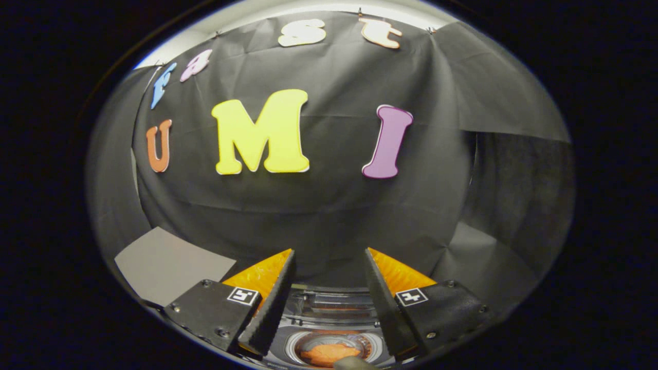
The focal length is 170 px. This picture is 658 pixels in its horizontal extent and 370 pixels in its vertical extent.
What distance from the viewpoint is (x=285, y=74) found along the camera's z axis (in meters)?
0.406

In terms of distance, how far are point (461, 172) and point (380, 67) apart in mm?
521

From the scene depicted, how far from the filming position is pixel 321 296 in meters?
0.229

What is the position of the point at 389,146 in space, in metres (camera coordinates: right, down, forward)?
(0.194, -0.162, 0.534)

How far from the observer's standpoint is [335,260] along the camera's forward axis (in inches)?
28.25

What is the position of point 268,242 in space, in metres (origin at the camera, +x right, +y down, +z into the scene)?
(-0.287, 0.280, 0.646)

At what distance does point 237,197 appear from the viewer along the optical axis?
555 mm

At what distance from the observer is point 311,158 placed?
0.523 meters

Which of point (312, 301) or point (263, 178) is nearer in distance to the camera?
point (312, 301)

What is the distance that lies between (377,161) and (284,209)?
0.389 meters

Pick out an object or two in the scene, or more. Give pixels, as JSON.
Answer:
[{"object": "washing machine", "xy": [329, 329]}]

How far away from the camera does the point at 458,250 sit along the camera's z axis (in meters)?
0.467

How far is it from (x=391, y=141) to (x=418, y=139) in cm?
11.2

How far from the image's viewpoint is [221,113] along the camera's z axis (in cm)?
42.4

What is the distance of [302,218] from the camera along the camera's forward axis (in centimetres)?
61.4

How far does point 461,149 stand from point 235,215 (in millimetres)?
914

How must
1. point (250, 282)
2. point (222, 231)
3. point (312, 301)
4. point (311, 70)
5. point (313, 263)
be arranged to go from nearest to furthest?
point (250, 282), point (312, 301), point (311, 70), point (222, 231), point (313, 263)

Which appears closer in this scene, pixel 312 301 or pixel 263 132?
pixel 312 301
